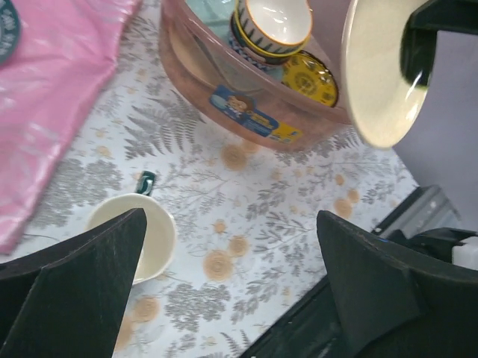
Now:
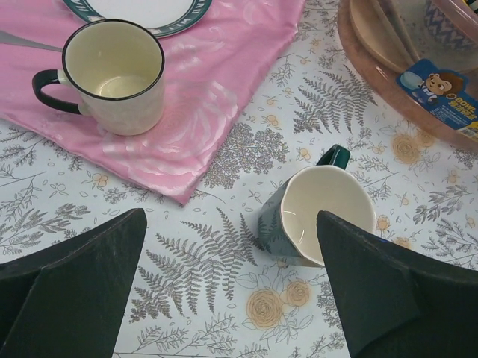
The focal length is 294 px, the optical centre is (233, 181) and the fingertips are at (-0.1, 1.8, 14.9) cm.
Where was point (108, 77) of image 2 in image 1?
out of view
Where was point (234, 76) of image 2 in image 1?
[53, 115]
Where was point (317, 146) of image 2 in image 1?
[152, 169]
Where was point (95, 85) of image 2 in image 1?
out of view
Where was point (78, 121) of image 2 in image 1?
out of view
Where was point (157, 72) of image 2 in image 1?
out of view
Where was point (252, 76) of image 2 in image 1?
[73, 113]
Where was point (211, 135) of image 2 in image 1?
[32, 177]
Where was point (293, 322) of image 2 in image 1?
[144, 337]
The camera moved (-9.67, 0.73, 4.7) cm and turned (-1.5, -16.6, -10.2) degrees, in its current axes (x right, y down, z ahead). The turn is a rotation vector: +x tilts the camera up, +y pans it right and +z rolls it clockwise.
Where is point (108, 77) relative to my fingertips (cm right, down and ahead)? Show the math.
Match in image 1: out of view, so can't triangulate
Estimated depth: about 33.1 cm
Right of the camera: about -14.2 cm
Down from the camera: about -11.8 cm
Offset = (right, down, depth) - fingertips = (-14.2, -11.8, 33.1) - (-0.1, 1.8, 14.9) = (-14.1, -13.6, 18.2) cm
Would the fingertips close on that exact spot? no
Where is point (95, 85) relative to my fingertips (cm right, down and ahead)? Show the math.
Match in image 1: out of view, so can't triangulate
Estimated depth: about 32.0 cm
Right of the camera: about -15.2 cm
Down from the camera: about -10.6 cm
Offset = (right, down, depth) - fingertips = (-15.2, -10.6, 32.0) - (-0.1, 1.8, 14.9) = (-15.1, -12.4, 17.1) cm
Would the fingertips close on that exact spot? no
